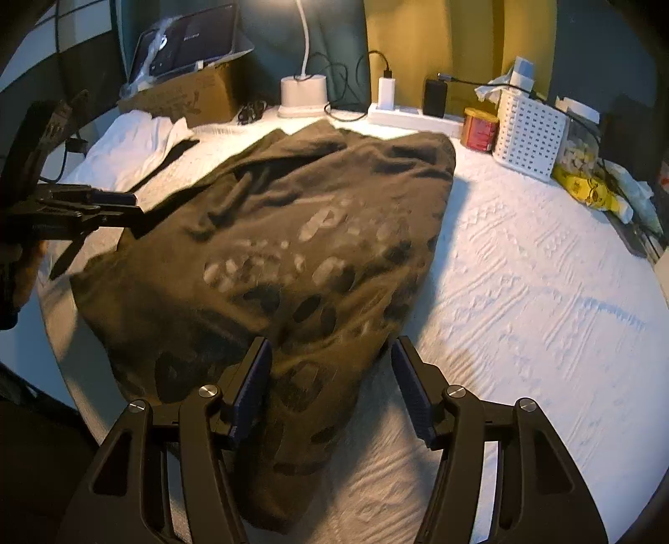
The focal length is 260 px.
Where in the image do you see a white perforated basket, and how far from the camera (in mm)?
(529, 134), 232 mm

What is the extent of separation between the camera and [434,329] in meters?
0.140

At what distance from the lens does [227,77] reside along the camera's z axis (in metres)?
0.370

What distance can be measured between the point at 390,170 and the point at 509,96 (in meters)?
0.227

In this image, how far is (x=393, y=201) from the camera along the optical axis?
0.194 metres

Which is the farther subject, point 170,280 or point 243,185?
point 243,185

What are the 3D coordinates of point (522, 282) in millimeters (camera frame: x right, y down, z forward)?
(144, 7, 156)

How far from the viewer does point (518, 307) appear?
14.3cm

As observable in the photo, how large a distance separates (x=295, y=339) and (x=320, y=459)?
2.45 inches

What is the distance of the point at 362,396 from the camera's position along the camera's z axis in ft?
0.386

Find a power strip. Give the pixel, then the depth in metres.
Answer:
(414,115), 0.351 metres

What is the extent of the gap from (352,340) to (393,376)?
0.030m

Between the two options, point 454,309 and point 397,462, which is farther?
point 454,309

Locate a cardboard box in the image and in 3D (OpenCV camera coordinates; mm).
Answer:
[188, 96], at (-278, -344, 359)

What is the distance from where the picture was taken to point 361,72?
377 millimetres

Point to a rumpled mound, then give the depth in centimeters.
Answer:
(293,234), 17.1 centimeters

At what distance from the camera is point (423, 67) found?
0.314 m

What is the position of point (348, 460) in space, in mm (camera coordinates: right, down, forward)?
(8, 87, 97)

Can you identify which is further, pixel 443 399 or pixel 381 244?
pixel 381 244

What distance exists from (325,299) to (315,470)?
87 millimetres

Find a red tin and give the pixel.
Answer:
[481, 128]

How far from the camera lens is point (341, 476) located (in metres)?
0.092
